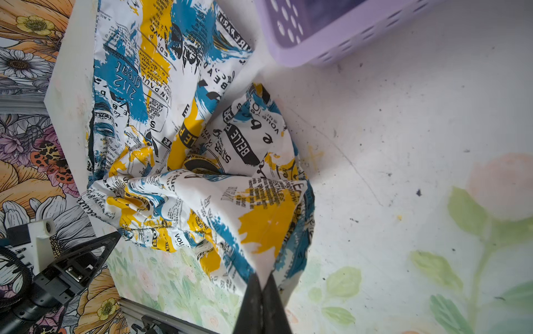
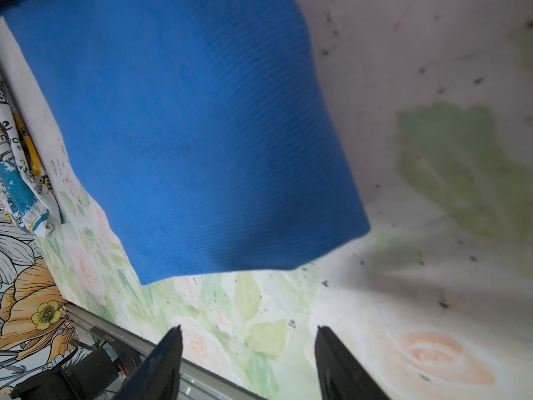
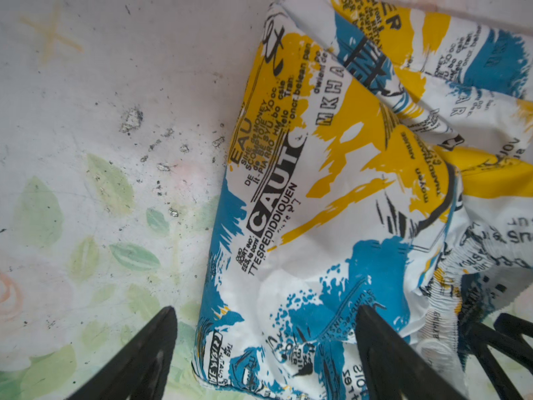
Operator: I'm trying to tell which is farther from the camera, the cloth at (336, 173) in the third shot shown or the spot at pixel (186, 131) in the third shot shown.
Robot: the spot at pixel (186, 131) in the third shot shown
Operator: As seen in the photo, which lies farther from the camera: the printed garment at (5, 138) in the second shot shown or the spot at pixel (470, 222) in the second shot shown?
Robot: the printed garment at (5, 138) in the second shot shown
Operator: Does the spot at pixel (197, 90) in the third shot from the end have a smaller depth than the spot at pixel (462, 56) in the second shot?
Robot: no
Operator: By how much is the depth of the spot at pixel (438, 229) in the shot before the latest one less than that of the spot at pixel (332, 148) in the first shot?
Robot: 4.0in
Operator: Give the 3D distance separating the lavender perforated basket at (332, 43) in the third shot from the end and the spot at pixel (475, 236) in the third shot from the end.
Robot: 7.1in
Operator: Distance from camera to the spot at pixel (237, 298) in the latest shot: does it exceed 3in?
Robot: yes
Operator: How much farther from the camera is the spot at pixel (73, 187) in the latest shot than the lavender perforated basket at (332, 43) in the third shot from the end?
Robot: 2.2in
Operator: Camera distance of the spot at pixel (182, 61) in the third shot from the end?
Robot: 10.1in
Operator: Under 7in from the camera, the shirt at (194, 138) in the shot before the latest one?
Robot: yes
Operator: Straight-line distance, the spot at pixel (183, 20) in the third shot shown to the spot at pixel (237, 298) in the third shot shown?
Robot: 6.5in
